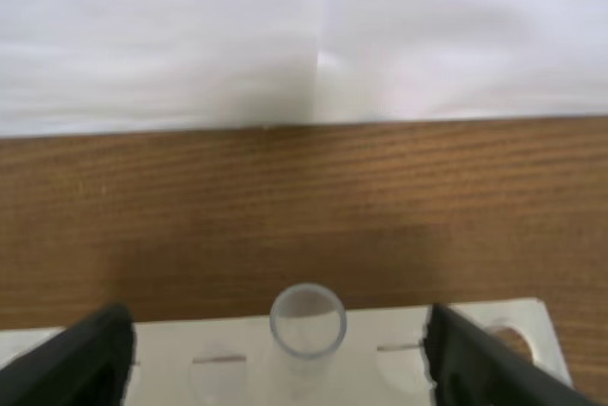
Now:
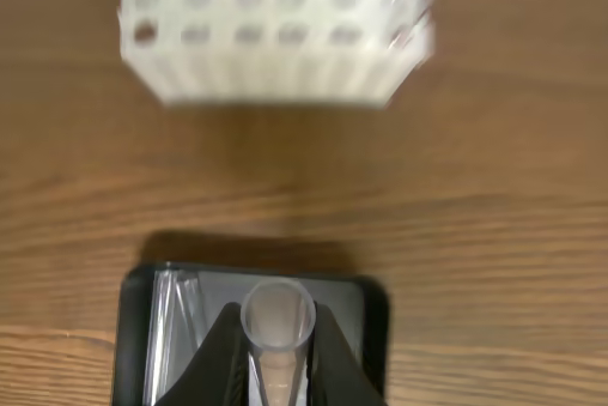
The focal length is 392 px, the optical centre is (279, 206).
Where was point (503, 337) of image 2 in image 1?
out of view
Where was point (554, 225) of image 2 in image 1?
out of view
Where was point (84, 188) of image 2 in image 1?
out of view
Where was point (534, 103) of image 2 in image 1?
out of view
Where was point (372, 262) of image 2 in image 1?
out of view
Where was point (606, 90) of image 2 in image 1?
out of view
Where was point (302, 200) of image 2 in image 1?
out of view
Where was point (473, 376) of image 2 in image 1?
out of view
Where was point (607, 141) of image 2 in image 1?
out of view
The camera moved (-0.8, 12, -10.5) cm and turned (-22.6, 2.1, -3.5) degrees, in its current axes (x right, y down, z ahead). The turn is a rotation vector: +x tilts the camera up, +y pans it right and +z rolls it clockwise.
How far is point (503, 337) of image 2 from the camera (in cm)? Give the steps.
Same point in image 1: out of view, so can't triangulate
Depth ≈ 30.4 cm
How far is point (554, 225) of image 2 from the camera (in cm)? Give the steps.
Same point in image 1: out of view, so can't triangulate
Depth ≈ 31.2 cm
